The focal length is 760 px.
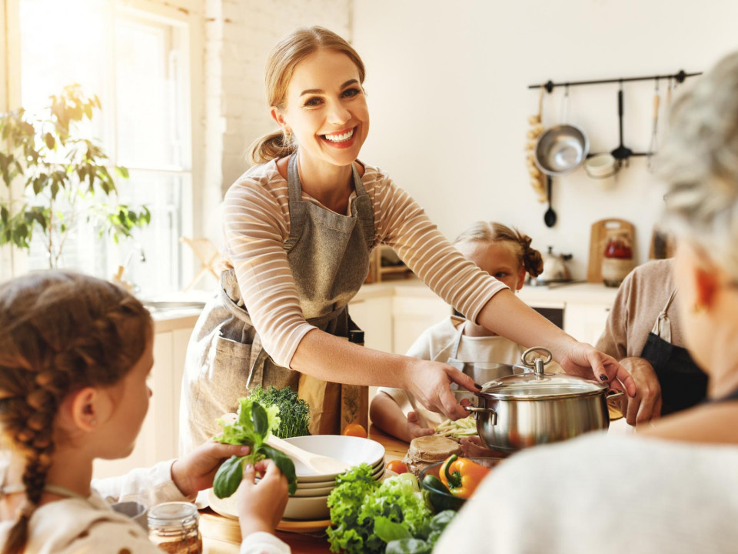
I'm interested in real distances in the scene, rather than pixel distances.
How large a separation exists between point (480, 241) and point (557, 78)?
2.45 meters

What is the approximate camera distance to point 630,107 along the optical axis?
13.6 ft

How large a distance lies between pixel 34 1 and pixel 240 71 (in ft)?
3.58

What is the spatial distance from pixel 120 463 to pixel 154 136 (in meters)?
1.68

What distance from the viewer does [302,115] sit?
1708 mm

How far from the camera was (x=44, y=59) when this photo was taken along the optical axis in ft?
10.9

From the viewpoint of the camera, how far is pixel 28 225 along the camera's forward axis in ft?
9.22

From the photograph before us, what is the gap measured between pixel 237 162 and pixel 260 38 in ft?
2.31

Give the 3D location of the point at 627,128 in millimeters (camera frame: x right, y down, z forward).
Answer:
(1421, -813, 4172)

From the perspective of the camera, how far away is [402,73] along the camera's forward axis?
15.9 ft

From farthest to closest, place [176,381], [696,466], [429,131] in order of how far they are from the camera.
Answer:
[429,131] → [176,381] → [696,466]

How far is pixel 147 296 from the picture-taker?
3758 mm

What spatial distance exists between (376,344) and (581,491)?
12.1ft

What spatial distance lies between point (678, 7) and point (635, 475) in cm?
413

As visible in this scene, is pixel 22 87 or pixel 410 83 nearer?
pixel 22 87

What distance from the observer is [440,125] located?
15.5 ft

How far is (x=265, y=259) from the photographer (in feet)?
5.07

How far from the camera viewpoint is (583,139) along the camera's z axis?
4215 mm

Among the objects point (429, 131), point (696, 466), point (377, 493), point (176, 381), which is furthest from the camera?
point (429, 131)

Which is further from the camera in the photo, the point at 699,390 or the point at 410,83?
the point at 410,83

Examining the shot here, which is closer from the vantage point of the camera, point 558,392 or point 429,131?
point 558,392

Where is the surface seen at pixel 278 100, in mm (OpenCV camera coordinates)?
(-212, -414, 1782)

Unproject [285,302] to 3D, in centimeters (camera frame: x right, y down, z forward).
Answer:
(-17, 5, 151)
